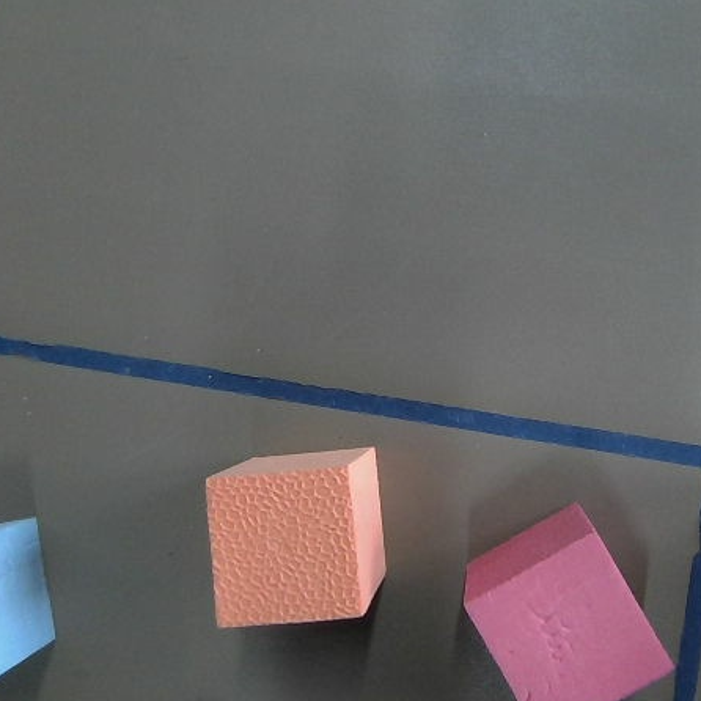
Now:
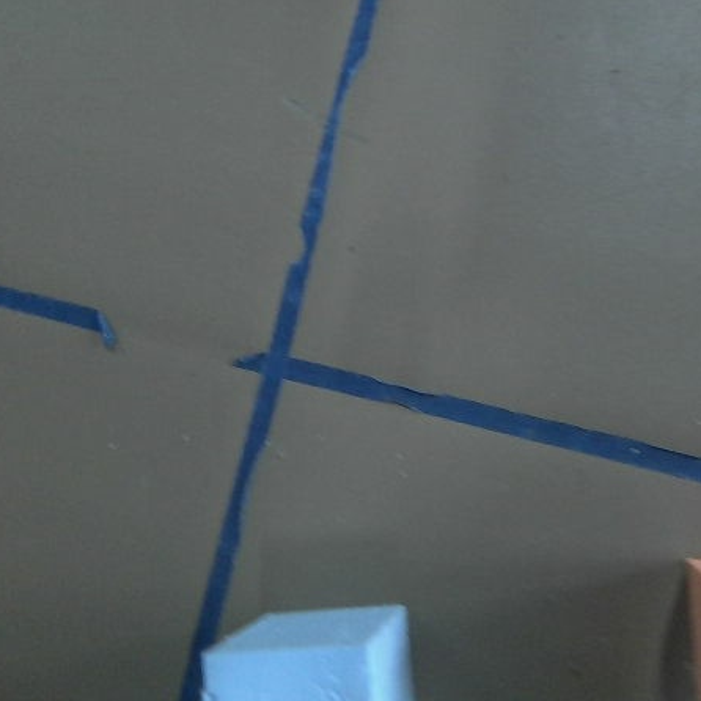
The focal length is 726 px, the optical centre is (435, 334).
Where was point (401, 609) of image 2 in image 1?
[30, 521]
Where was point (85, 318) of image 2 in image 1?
out of view
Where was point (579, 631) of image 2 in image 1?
[172, 522]
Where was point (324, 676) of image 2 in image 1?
out of view
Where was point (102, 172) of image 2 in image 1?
out of view
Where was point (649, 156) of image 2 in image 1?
[211, 130]
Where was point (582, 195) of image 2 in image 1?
[159, 167]
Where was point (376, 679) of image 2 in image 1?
out of view
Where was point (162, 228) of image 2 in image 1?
out of view
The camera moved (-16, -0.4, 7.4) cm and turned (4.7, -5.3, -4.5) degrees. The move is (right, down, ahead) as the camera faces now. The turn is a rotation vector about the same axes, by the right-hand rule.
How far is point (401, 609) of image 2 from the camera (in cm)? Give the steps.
In image 1: (30, 521)
Lens distortion: small
Corrected for the turn = (30, 521) rotated by (-4.7, 5.3, 4.5) degrees = (91, 546)
Parallax in x = 91 - 401 = -310 px
Pixels from centre = 91 - 435 = -344 px
Depth = (focal length · move right - pixels from centre · move ahead) / parallax = (726 · (-16) - (-344) · 7.4) / (-310) = (-11616 - (-2545.6)) / (-310) = -9070.4 / (-310) = 29.3 cm
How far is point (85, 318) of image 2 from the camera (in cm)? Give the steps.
In image 1: out of view, so can't triangulate
Estimated depth ≈ 33.9 cm
